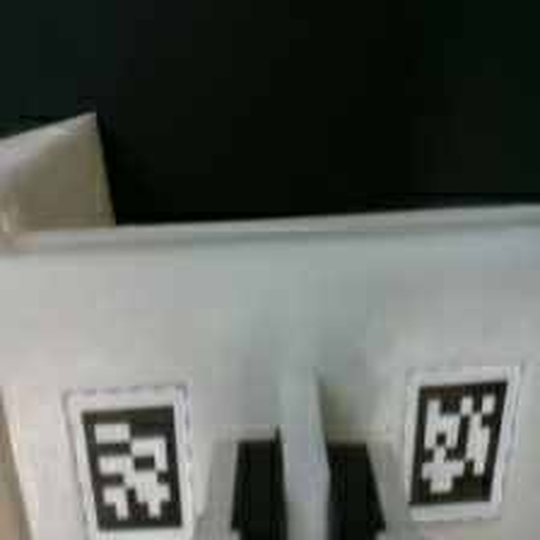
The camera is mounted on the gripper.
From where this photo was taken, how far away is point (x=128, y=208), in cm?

13.6 cm

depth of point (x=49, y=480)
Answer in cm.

11.0 cm

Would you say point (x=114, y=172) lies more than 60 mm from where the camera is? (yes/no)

yes

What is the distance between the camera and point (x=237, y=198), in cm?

13.6 cm

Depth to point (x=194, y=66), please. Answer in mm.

126 mm

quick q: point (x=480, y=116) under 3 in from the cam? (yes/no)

no

